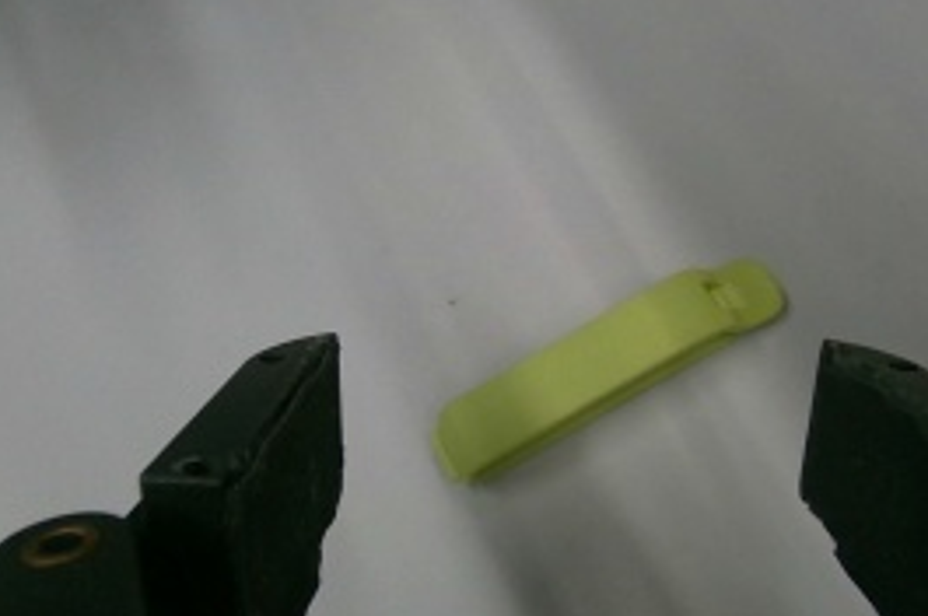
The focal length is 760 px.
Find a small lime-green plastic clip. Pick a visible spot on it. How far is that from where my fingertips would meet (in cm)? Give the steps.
Where the fingertips would meet: pixel (560, 372), depth ≈ 11.2 cm
Small lime-green plastic clip: pixel (677, 320), depth ≈ 13.2 cm
Forward = object depth - fingertip depth = 13.2 - 11.2 = 2.0 cm
Right of the fingertips ≈ 2.2 cm
Down from the fingertips ≈ -0.8 cm
Distance = √(forward² + right² + down²) = √(2.0² + 2.2² + (-0.8)²) = 3.1 cm
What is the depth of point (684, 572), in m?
0.129
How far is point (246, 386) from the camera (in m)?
0.084
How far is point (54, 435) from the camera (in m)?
0.162
